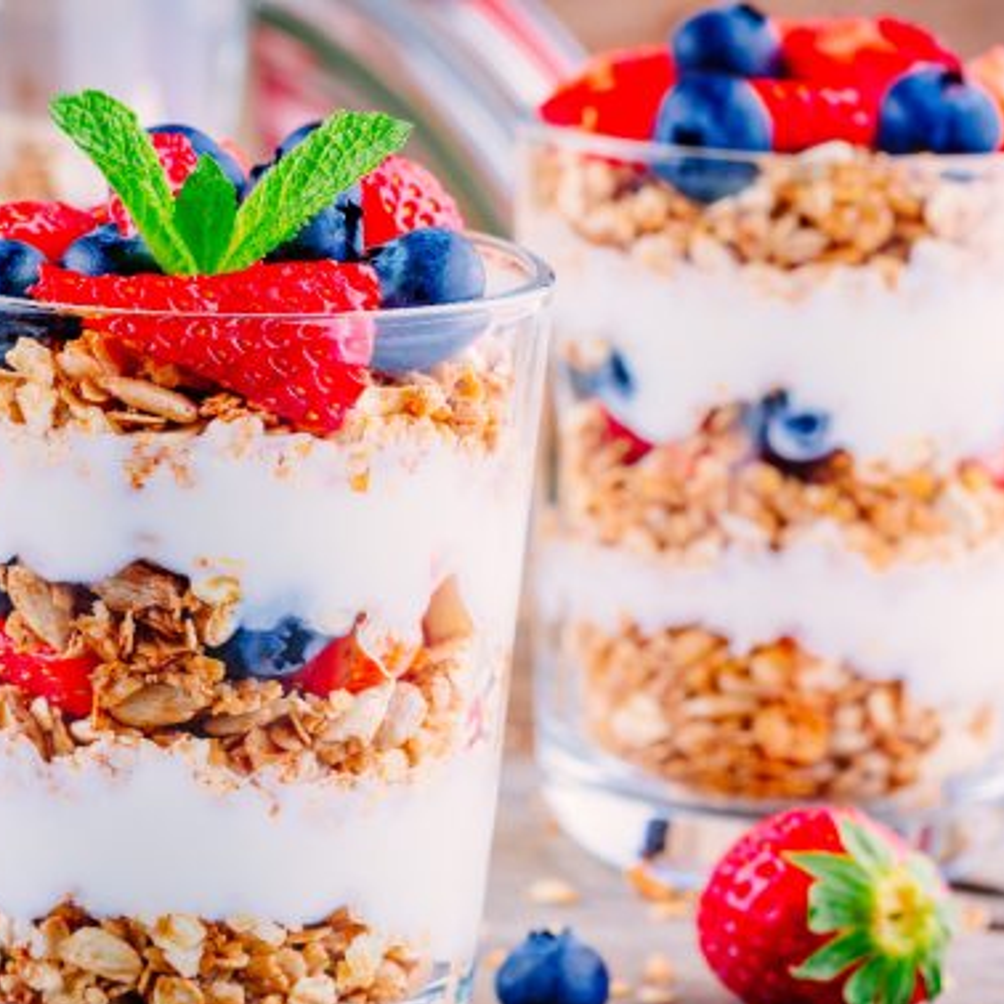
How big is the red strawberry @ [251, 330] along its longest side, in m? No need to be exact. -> 0.04 m
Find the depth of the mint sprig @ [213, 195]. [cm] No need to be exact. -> 40 cm
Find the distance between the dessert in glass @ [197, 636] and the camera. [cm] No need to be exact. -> 40 cm
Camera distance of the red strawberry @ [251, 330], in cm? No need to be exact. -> 39 cm
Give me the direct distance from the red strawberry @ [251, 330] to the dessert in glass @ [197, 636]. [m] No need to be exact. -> 0.03 m
